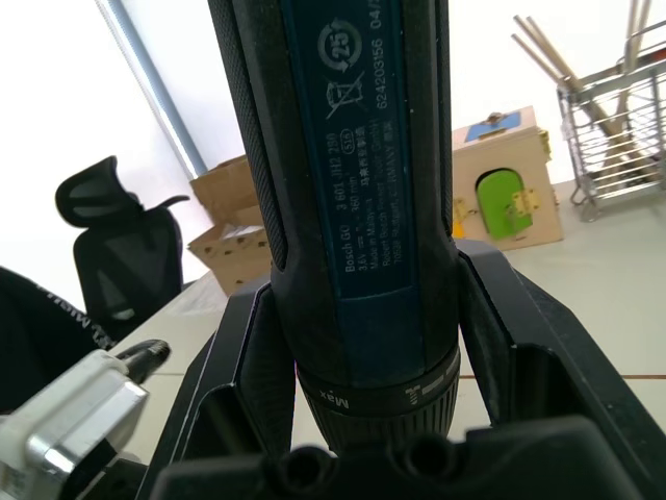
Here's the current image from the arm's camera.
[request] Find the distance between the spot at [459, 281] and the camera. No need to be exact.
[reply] approx. 8cm
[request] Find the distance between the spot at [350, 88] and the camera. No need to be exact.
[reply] approx. 6cm
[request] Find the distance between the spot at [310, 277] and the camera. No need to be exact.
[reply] approx. 7cm
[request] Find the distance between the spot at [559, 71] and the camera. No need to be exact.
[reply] approx. 43cm
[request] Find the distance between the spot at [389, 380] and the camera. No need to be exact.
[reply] approx. 8cm
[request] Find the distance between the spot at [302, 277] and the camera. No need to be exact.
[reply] approx. 7cm
